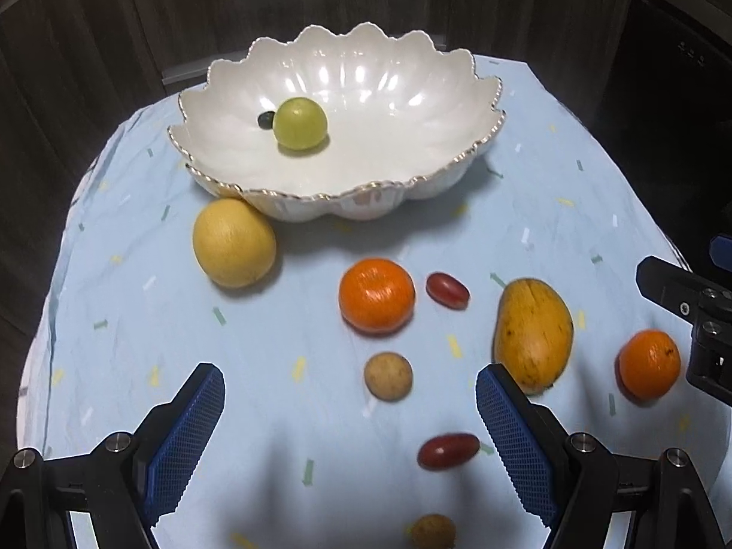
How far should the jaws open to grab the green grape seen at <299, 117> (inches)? 2 inches
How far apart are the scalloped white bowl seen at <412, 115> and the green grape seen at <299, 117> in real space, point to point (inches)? 5 inches
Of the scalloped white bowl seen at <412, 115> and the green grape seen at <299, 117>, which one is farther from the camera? The scalloped white bowl
